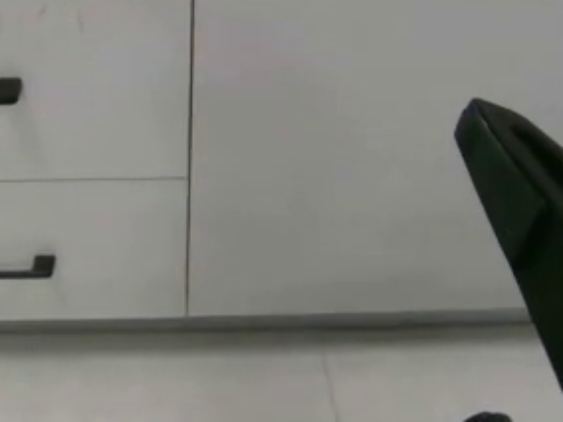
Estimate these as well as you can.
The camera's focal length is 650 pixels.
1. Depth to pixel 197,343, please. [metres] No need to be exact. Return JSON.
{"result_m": 0.83}
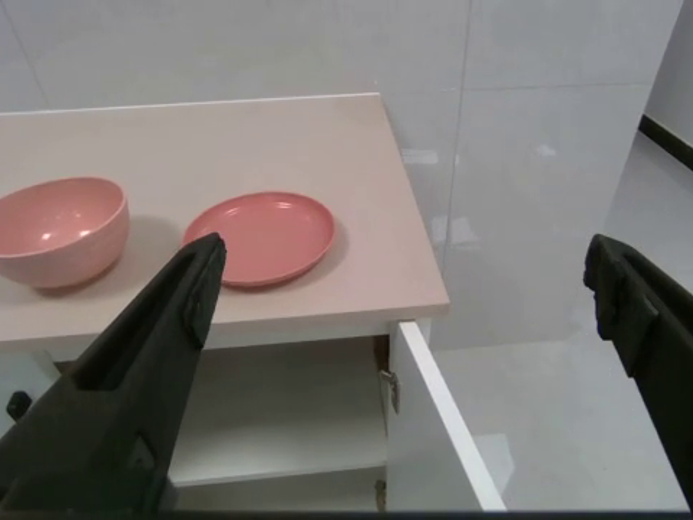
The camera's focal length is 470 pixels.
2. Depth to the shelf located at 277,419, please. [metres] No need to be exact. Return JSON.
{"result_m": 0.77}
